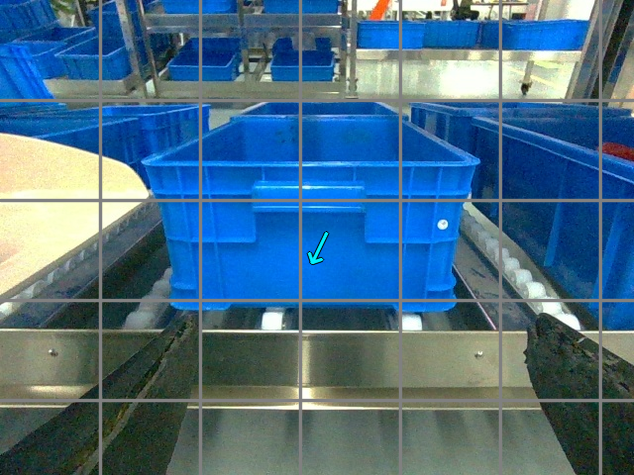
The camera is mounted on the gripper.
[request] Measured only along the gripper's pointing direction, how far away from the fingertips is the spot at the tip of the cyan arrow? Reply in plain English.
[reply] Roughly 10.6 in ahead of the tips.
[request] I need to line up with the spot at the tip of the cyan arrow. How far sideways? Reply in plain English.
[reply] Roughly 1.0 in left for the spot at the tip of the cyan arrow.
